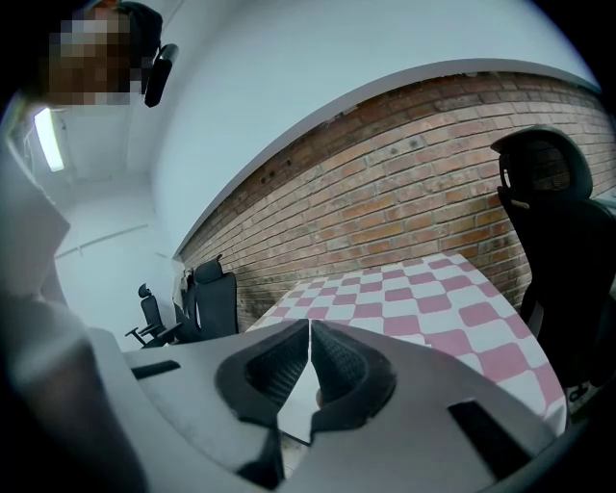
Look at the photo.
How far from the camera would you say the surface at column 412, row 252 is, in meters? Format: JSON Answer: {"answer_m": 0.533}
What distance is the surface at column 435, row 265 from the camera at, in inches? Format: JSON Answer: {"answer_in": 16.9}
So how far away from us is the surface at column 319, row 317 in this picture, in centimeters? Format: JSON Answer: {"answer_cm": 44.6}
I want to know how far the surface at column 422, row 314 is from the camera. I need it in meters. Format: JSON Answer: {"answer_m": 0.280}
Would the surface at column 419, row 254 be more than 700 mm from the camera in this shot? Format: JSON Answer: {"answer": false}
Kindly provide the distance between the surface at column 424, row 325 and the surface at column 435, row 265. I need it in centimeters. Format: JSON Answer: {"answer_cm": 29.2}
